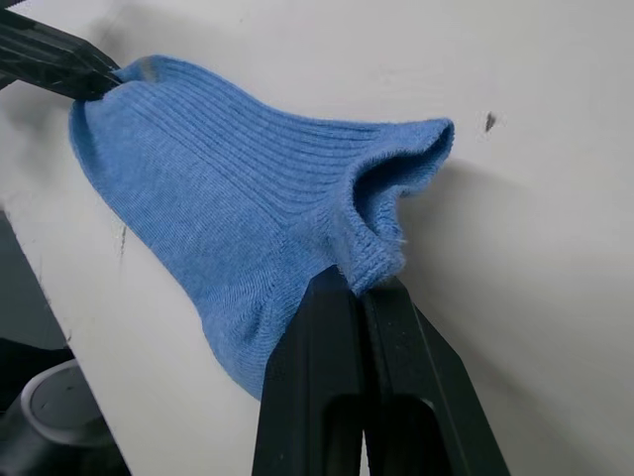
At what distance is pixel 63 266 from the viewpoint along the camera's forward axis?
0.175 metres

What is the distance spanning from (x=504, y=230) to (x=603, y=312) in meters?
0.031

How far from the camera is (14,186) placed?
0.217m

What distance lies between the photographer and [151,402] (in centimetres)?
13.1

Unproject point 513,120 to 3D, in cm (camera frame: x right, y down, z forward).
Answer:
(6.2, -3.8, 12.4)

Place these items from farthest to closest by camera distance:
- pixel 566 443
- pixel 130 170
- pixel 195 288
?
pixel 130 170 → pixel 195 288 → pixel 566 443

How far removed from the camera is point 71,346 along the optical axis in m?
0.155

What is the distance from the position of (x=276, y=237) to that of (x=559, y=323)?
81 mm

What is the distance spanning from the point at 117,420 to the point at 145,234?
2.70 inches

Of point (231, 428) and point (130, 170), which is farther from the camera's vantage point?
point (130, 170)

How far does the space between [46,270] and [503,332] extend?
19.2cm

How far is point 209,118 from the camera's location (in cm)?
16.3

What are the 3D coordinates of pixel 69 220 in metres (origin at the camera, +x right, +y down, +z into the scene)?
(-0.121, -0.009, 0.186)

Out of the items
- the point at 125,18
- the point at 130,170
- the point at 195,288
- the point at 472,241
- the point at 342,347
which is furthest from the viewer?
the point at 125,18

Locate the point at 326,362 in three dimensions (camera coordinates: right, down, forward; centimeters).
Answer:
(0.1, 2.0, 6.2)

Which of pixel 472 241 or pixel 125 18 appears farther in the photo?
pixel 125 18

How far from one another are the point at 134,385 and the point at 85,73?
161 millimetres

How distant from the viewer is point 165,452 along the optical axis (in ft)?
0.401

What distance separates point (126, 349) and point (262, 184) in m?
0.080

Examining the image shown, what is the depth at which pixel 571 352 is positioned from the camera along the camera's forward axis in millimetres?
95

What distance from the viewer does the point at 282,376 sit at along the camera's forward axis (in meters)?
0.063

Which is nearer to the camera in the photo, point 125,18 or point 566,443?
point 566,443

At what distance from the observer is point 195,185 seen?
0.488ft
